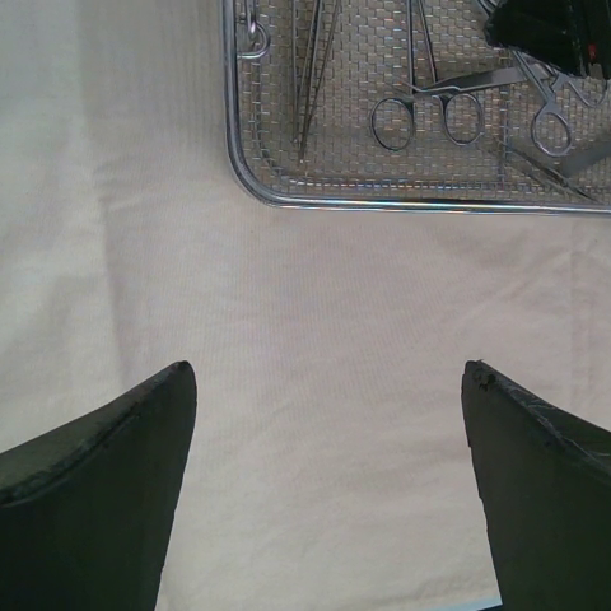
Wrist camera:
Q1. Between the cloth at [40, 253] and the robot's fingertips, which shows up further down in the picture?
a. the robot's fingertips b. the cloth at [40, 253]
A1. a

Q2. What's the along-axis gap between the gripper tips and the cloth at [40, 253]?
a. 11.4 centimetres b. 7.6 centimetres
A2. a

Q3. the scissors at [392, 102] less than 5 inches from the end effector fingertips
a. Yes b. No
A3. b

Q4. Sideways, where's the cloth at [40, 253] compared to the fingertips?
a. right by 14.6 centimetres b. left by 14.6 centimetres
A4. b

